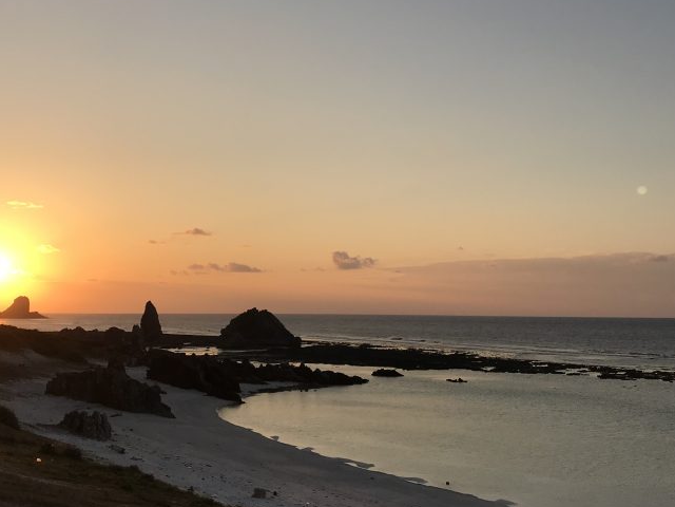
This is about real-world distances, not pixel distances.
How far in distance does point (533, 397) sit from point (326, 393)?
20.5 meters

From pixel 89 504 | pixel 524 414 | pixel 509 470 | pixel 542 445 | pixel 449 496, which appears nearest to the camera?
pixel 89 504

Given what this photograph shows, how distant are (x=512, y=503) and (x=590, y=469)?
34.9 feet

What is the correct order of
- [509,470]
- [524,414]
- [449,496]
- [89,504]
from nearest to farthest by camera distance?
[89,504] → [449,496] → [509,470] → [524,414]

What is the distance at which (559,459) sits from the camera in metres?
44.4

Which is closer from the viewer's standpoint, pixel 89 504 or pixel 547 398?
pixel 89 504

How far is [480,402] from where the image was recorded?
70988mm

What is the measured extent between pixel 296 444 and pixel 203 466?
43.6ft

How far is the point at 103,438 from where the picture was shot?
37.7 meters

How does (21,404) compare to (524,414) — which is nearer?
(21,404)

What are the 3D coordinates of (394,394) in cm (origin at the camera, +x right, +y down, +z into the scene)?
(580, 1428, 7835)

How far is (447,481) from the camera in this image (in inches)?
1470

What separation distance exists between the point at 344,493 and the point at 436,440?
1917cm

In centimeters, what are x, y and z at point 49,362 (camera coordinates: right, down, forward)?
(-2828, 1072, 7484)

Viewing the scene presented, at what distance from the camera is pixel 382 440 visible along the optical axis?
5004 centimetres

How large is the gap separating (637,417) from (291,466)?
3591 centimetres

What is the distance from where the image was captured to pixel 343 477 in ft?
118

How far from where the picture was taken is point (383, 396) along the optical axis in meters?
76.6

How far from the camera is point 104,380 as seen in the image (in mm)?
52212

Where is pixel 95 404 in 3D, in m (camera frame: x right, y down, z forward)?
(-16.13, 10.02, 51.04)

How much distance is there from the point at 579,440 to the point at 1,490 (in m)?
39.5

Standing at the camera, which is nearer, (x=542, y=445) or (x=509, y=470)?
(x=509, y=470)

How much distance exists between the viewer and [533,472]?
4058 cm
